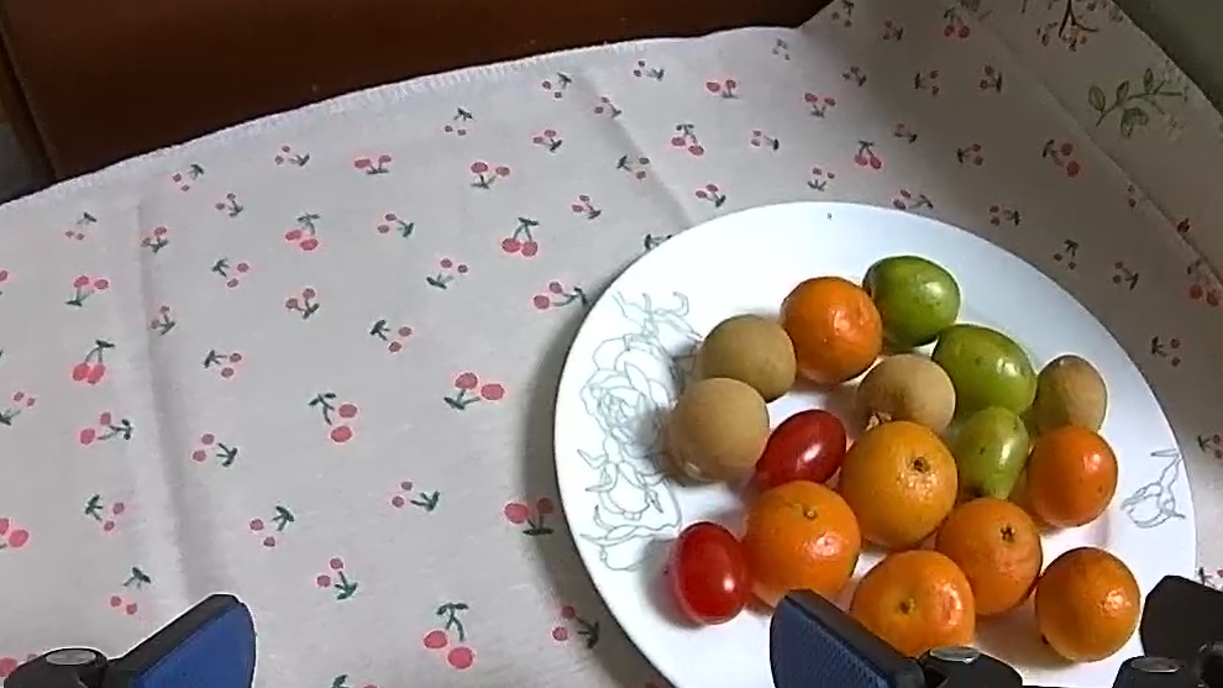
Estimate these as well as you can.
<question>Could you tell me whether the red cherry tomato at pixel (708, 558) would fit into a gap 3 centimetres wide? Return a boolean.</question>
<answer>True</answer>
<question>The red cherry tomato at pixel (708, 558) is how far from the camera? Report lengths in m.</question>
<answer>0.218 metres.</answer>
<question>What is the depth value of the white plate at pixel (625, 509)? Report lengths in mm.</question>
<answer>244 millimetres.</answer>
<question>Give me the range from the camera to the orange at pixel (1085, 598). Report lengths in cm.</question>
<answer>20.1 centimetres.</answer>
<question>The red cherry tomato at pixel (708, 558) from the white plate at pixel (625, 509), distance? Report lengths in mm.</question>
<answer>32 millimetres.</answer>
